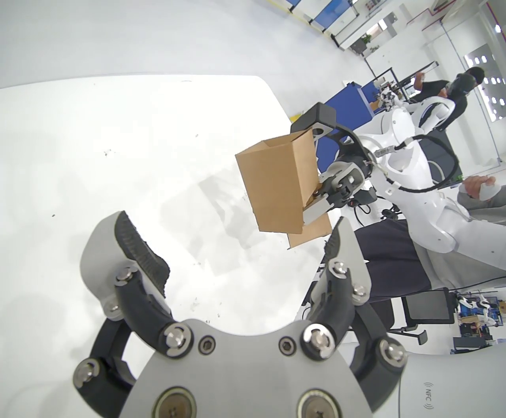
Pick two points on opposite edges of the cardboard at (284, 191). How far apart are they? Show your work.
True size ≈ 10.5 cm
Endpoints: (249, 201), (319, 183)
Apparent size = √((319 − 249)² + (201 − 183)²) = 72 px
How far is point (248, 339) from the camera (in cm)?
5.9
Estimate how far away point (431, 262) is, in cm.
65.2
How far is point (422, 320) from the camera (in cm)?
130.4
